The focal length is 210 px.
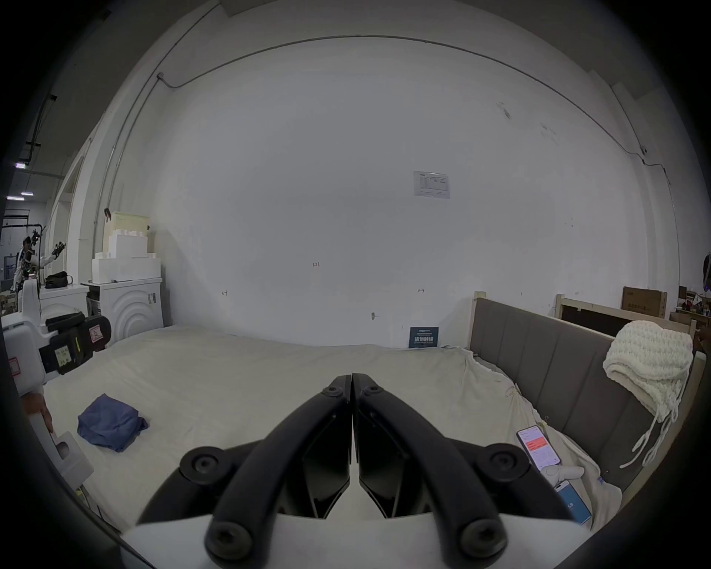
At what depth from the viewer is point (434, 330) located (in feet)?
3.881

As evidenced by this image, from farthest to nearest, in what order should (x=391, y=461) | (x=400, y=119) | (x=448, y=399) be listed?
1. (x=400, y=119)
2. (x=448, y=399)
3. (x=391, y=461)

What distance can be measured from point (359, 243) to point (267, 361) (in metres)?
0.781

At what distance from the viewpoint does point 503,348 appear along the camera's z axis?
2.405ft

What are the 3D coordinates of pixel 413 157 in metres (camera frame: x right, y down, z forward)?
(0.350, -0.782, 1.109)

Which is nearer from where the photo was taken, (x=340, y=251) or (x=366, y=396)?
(x=366, y=396)

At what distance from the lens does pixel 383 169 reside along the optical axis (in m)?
1.126

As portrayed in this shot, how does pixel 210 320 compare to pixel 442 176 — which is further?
pixel 210 320

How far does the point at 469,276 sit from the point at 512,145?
1.082 metres

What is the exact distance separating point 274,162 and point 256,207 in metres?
0.321

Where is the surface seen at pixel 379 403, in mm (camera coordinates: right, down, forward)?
(9, 47, 75)

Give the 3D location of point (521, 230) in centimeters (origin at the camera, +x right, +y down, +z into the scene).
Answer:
(110.6, -36.5, 109.6)

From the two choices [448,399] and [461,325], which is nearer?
[448,399]

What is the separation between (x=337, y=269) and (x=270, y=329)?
564 mm

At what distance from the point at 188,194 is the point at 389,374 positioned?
6.031 feet

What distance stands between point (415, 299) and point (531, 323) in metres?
0.666

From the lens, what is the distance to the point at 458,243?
44.85 inches

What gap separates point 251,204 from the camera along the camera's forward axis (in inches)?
46.36

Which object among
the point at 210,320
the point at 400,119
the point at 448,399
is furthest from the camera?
the point at 210,320

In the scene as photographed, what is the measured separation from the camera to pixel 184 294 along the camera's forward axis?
1.255 meters

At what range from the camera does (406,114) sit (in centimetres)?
107.9

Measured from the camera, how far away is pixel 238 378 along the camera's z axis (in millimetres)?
689

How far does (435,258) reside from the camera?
3.789 ft
